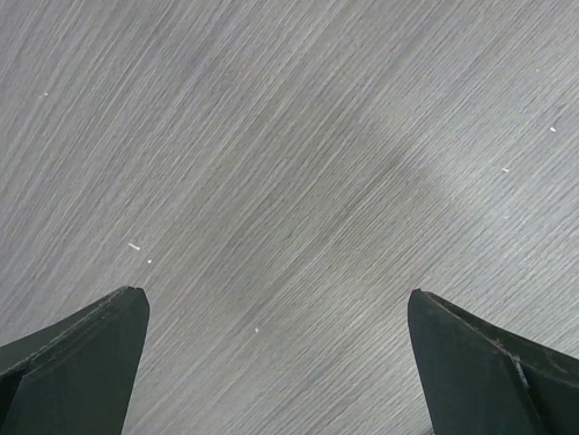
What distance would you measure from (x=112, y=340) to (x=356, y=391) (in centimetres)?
24.5

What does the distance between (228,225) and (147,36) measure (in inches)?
6.01

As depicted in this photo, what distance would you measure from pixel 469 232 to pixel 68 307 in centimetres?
32.7

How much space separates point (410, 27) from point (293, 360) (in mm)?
241

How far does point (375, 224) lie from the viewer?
0.309 metres

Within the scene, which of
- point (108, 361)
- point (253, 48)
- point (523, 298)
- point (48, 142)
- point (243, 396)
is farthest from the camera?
point (48, 142)

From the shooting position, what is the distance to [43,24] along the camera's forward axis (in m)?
0.367

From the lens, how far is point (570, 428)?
6.5 cm

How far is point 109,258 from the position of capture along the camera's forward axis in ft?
1.212

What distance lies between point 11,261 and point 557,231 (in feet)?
1.414

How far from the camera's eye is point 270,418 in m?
0.343

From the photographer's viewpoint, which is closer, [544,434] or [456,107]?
[544,434]

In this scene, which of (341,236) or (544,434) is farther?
(341,236)

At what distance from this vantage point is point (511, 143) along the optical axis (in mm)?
282

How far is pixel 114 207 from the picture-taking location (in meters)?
0.364

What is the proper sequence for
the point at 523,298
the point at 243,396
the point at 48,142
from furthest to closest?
the point at 48,142 → the point at 243,396 → the point at 523,298

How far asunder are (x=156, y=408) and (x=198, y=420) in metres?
0.039

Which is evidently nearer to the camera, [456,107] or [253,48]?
[456,107]

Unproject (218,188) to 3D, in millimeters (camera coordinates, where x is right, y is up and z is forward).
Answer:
(-53, 21, 338)

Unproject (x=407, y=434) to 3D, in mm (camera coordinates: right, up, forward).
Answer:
(84, -154, 315)

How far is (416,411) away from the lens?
1.023ft

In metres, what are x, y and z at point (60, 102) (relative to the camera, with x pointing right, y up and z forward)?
(-0.185, 0.092, 0.369)

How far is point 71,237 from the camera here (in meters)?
0.378
